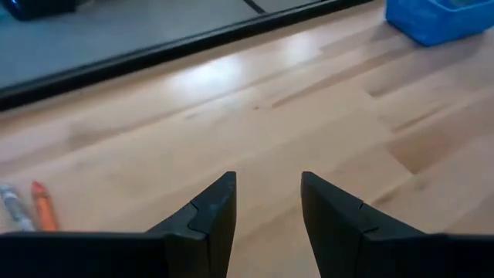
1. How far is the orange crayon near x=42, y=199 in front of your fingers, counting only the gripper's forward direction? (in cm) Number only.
8.6
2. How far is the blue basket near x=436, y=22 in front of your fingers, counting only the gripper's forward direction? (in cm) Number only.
25.7
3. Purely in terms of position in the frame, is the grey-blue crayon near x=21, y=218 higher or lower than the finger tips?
lower
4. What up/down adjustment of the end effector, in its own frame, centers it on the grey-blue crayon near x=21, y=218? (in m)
0.073 down
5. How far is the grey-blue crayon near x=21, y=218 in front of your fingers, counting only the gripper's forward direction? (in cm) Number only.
7.0
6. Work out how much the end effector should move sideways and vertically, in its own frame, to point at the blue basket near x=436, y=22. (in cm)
23.1 to the right, 9.1 up
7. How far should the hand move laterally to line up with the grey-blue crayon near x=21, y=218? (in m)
0.195 to the left
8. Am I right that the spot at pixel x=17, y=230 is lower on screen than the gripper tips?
yes
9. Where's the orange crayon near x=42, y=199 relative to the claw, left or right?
left
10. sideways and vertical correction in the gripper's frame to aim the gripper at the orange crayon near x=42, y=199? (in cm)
18.9 to the left, 6.5 down
